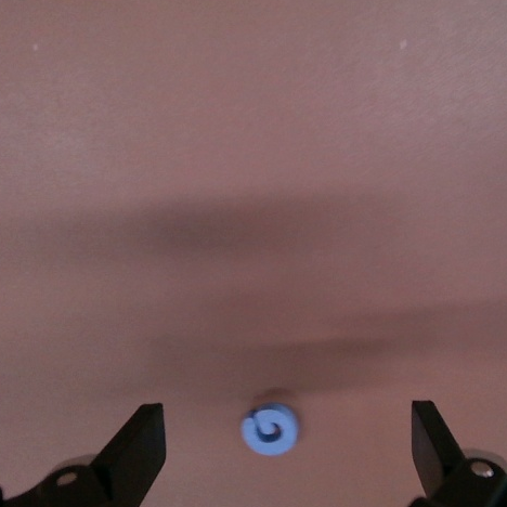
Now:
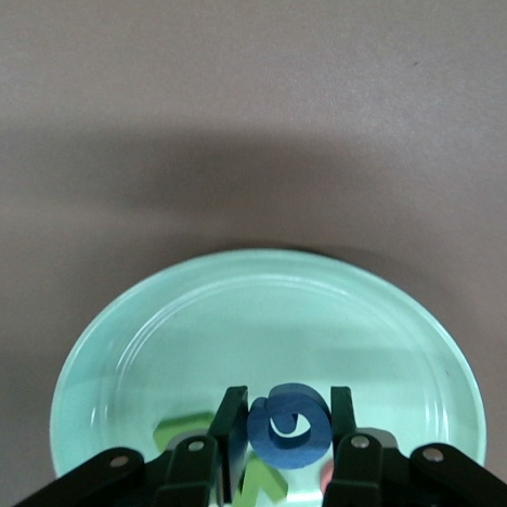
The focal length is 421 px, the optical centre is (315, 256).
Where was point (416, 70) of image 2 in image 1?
out of view
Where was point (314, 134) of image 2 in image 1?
out of view
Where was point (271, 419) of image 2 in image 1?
moved
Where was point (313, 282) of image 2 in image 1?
out of view
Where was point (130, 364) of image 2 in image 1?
out of view
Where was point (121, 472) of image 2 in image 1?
on the gripper
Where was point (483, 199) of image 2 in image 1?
out of view
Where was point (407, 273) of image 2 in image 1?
out of view
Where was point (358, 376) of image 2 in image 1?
out of view
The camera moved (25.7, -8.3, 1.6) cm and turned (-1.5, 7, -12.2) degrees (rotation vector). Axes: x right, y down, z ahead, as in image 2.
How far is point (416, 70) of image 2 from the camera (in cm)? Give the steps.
Match in image 1: out of view, so can't triangulate
Depth by eye: about 17.0 cm
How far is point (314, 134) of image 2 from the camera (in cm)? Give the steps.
Match in image 1: out of view, so can't triangulate
Depth by eye: about 17.7 cm
